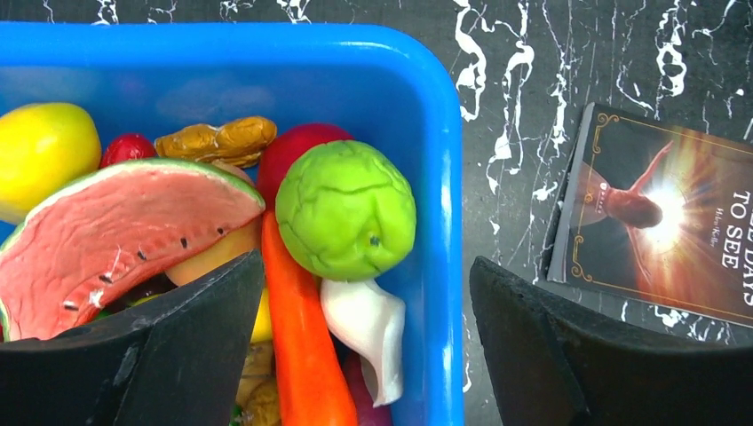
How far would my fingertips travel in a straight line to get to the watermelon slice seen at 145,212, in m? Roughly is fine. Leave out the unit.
0.12
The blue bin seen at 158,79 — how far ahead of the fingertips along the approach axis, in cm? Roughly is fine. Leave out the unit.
8
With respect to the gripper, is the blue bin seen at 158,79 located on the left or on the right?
left
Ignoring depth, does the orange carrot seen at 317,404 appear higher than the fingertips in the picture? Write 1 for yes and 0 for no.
0
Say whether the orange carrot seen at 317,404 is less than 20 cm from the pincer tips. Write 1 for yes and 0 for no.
1
